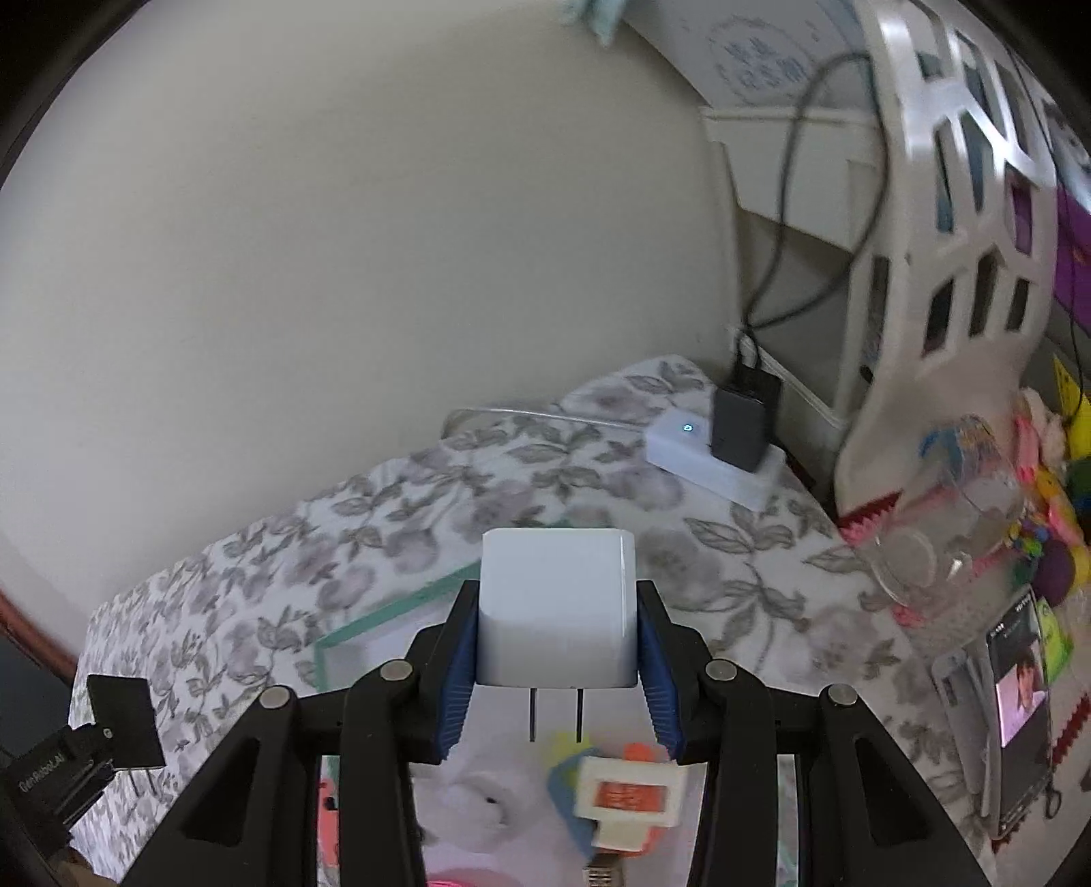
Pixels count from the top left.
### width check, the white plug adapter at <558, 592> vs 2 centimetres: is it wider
Yep.

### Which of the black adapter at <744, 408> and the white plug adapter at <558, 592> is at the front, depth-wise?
That would be the white plug adapter.

